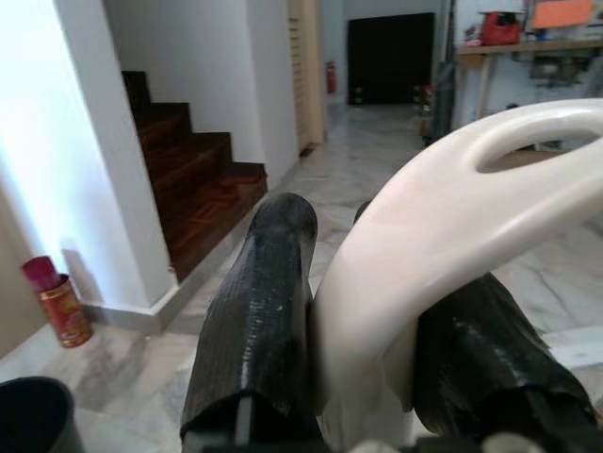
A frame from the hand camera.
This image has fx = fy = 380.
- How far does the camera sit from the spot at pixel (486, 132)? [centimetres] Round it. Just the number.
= 6
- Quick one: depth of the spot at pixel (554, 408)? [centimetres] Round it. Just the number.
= 6
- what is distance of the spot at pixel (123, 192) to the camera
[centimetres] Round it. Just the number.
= 110
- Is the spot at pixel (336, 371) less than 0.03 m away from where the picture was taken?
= No.
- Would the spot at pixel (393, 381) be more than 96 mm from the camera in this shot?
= No.
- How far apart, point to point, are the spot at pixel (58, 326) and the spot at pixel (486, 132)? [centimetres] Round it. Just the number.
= 146
